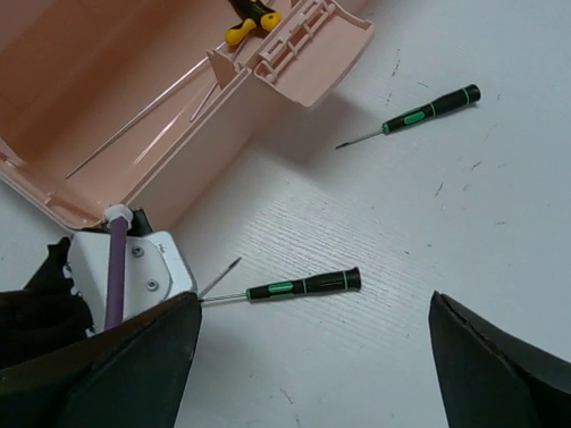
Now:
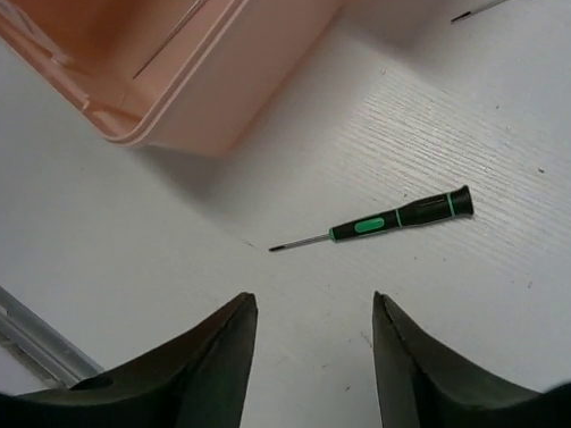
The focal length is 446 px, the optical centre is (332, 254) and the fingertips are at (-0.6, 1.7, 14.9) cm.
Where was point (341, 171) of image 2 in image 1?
[257, 257]
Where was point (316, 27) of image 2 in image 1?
[235, 148]
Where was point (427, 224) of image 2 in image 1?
[326, 294]
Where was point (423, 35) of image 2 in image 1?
[317, 157]
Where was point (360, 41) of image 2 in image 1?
[269, 159]
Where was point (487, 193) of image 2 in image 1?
[370, 269]
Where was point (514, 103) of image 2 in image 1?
[384, 205]
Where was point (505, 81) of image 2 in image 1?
[376, 190]
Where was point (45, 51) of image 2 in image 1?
[1, 155]
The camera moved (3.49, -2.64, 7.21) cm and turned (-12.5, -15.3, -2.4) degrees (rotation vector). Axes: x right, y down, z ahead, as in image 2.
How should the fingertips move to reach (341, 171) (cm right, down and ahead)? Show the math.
Same point in image 1: (257, 257)
Lens distortion: small
Without the rotation = (257, 257) rotated by (12.5, 15.3, 2.4) degrees = (379, 157)
Parallax in x = 379 - 341 = 38 px
Pixels from centre = 379 - 332 = 47 px
Depth = (focal length × move right - pixels from centre × move ahead) / parallax = (446 × 3.49 - 47 × 7.21) / 38 = (1556.54 - 338.87) / 38 = 1217.67 / 38 = 32.0 cm
Right of the camera = (x - centre x) × depth / focal length = (341 - 332) × 32.0 / 446 = 0.6 cm
Down from the camera = (y - centre y) × depth / focal length = (171 - 254) × 32.0 / 446 = -6.0 cm
From the fingertips = (right, down, depth) - fingertips = (0.6, -6.0, 32.0) - (-0.6, 1.7, 14.9) = (1.2, -7.7, 17.1) cm
Is that point where the fingertips would close? no
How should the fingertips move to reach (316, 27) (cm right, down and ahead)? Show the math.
Same point in image 1: (235, 148)
Lens distortion: small
Without the rotation = (235, 148) rotated by (12.5, 15.3, 2.4) degrees = (360, 39)
Parallax in x = 360 - 316 = 44 px
Pixels from centre = 360 - 332 = 28 px
Depth = (focal length × move right - pixels from centre × move ahead) / parallax = (446 × 3.49 - 28 × 7.21) / 44 = (1556.54 - 201.88) / 44 = 1354.66 / 44 = 30.8 cm
Right of the camera = (x - centre x) × depth / focal length = (316 - 332) × 30.8 / 446 = -1.1 cm
Down from the camera = (y - centre y) × depth / focal length = (27 - 254) × 30.8 / 446 = -15.7 cm
From the fingertips = (right, down, depth) - fingertips = (-1.1, -15.7, 30.8) - (-0.6, 1.7, 14.9) = (-0.5, -17.4, 15.9) cm
Is that point where the fingertips would close? no
